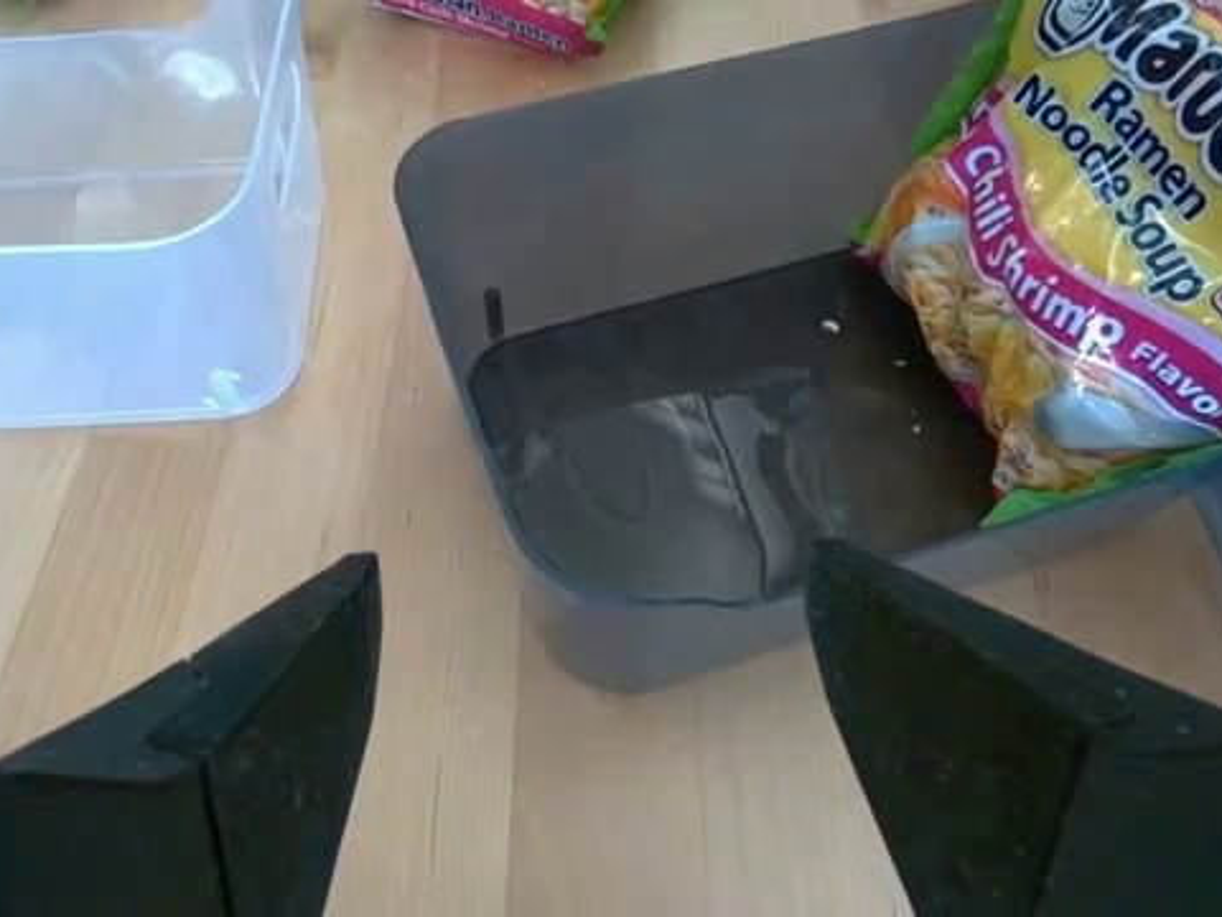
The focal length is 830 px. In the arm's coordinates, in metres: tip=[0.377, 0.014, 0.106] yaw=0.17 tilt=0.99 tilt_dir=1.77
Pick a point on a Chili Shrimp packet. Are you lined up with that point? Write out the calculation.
Chili Shrimp packet: at (1116, 281)
Where the gripper would land, going straight down: (567, 805)
Offset right in the image ≈ 0.130 m
Offset up in the image ≈ 0.094 m
Image right, in the arm's axes = (cos(yaw), sin(yaw)) = (cos(0.17), sin(0.17)) = (0.986, 0.169)
Image up, in the arm's axes = (-sin(yaw), cos(yaw)) = (-0.169, 0.986)
Move = offset right × image right + offset up × image up = 0.130 × (0.986, 0.169) + 0.094 × (-0.169, 0.986) = (0.112, 0.115) m
Target = tip + move = (0.377, 0.014) + (0.112, 0.115) = (0.489, 0.129) m
Distance to move = √(0.112² + 0.115²) = 0.161 m
Lined up (within 0.02 m)? 0.161 ≥ 0.02, so no
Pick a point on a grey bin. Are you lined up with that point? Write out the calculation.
Grey bin: at (711, 383)
Where the gripper would land, going straight down: (567, 805)
Offset right in the image ≈ 0.052 m
Offset up in the image ≈ 0.125 m
Image right, in the arm's axes = (cos(yaw), sin(yaw)) = (cos(0.17), sin(0.17)) = (0.986, 0.169)
Image up, in the arm's axes = (-sin(yaw), cos(yaw)) = (-0.169, 0.986)
Move = offset right × image right + offset up × image up = 0.052 × (0.986, 0.169) + 0.125 × (-0.169, 0.986) = (0.030, 0.132) m
Target = tip + move = (0.377, 0.014) + (0.030, 0.132) = (0.407, 0.146) m
Distance to move = √(0.030² + 0.132²) = 0.135 m
Lined up (within 0.02 m)? 0.135 ≥ 0.02, so no
